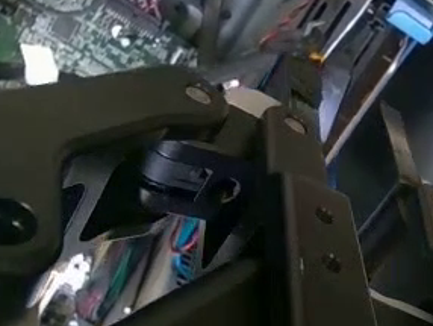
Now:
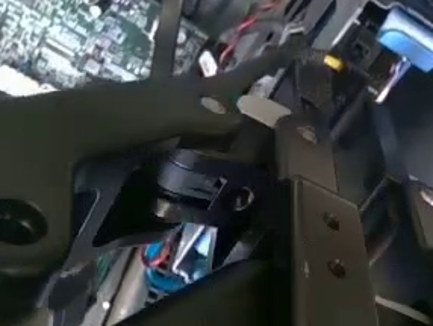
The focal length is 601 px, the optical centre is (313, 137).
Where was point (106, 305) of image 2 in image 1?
[129, 310]
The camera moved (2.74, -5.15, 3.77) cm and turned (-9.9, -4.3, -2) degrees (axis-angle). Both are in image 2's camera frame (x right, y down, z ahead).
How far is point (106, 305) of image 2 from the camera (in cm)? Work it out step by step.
Match in image 1: (129, 310)
Lens distortion: small
Without the rotation = (129, 310) rotated by (9.9, 4.3, 2) degrees = (179, 194)
Disparity in y = 194 - 305 = -111 px
Pixels from centre = 194 - 137 = 57 px
Depth = (focal length * move down - pixels from centre * move ahead) / disparity = (601 * (-5.15) - 57 * 3.77) / (-111) = (-3095.15 - 214.89) / (-111) = -3310.04 / (-111) = 29.8 cm
